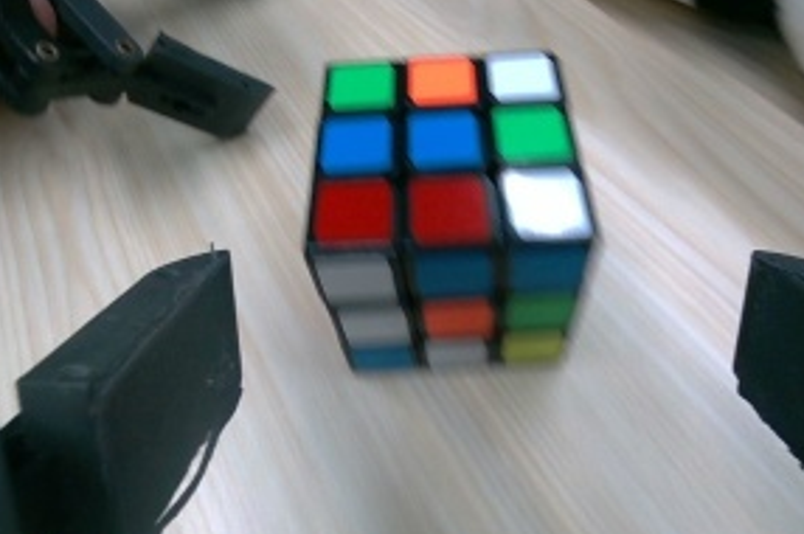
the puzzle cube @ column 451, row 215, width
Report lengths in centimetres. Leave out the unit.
5.4

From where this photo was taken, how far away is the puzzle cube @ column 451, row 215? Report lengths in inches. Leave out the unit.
4.7

